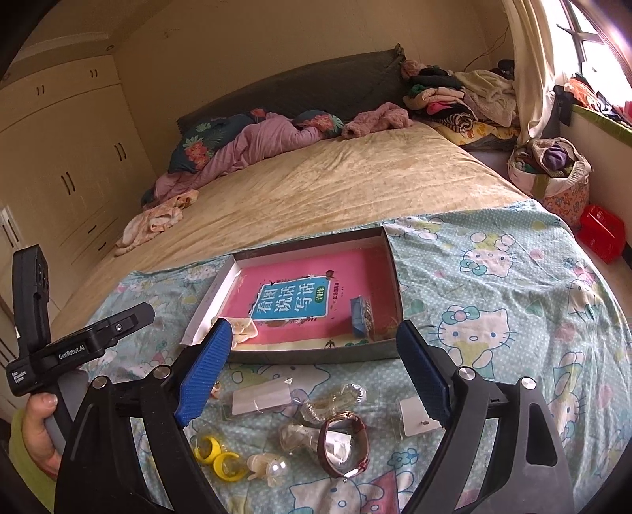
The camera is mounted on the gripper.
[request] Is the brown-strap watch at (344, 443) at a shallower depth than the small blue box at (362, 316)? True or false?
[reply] true
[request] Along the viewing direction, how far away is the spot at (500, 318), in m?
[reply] 0.224 m
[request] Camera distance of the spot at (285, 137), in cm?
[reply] 134.8 cm
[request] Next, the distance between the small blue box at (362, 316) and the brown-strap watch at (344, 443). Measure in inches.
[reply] 5.6 in
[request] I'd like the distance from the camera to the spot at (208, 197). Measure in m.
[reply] 1.105 m
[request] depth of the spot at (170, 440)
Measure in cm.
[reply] 4.4 cm
